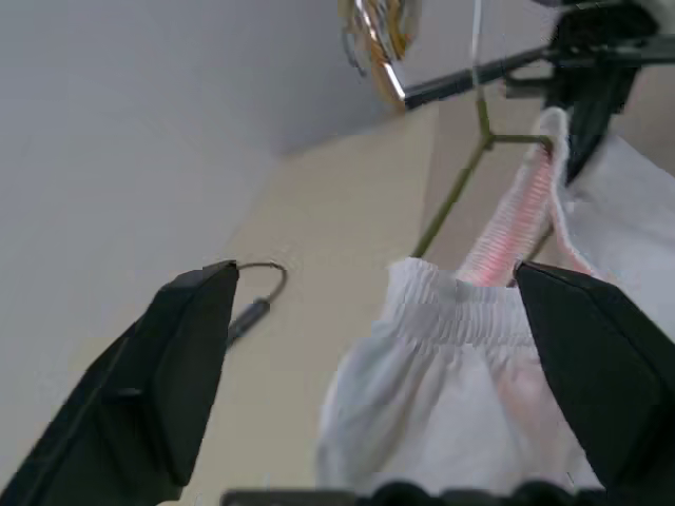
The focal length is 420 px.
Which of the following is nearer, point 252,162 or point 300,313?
point 300,313

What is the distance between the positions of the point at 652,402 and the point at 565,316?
24 mm

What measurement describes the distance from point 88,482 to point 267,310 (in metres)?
0.476

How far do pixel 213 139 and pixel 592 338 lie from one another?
2.641 ft

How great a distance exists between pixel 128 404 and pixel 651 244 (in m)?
0.347

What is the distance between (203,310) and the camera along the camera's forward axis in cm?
8.0

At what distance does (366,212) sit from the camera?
574mm

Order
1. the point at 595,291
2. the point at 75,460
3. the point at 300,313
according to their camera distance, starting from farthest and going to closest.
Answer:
1. the point at 300,313
2. the point at 595,291
3. the point at 75,460

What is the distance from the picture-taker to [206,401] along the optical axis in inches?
3.16

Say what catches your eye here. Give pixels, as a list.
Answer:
- waistband [464, 306]

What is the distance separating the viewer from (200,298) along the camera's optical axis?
3.09 inches

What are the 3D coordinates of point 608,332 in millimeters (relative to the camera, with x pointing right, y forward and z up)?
(47, 71, -13)

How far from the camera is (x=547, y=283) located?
92mm

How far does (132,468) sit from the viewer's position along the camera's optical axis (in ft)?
0.211

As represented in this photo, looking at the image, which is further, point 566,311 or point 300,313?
point 300,313

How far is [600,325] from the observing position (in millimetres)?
72

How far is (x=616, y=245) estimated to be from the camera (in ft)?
0.980

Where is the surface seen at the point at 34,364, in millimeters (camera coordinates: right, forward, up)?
(-356, 482, -129)
